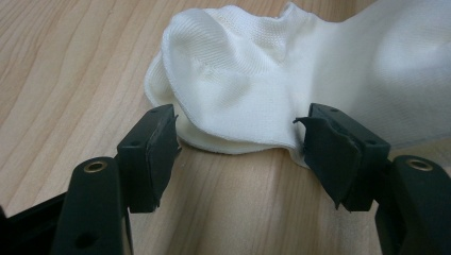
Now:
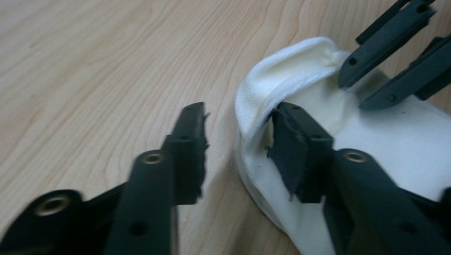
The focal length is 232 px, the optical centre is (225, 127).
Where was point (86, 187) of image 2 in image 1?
out of view
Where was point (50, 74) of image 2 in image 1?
out of view
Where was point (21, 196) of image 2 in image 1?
out of view
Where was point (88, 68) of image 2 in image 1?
out of view
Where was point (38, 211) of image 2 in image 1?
on the gripper
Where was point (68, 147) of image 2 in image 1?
out of view
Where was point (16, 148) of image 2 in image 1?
out of view
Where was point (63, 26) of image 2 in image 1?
out of view
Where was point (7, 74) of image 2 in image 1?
out of view
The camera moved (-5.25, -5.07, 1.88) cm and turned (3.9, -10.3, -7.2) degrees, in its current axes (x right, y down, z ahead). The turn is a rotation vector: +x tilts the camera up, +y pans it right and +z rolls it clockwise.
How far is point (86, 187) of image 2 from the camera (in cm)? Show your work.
Match in image 1: out of view, so can't triangulate
Depth: about 12.1 cm
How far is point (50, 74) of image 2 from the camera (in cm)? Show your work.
Match in image 1: out of view, so can't triangulate
Depth: about 16.7 cm
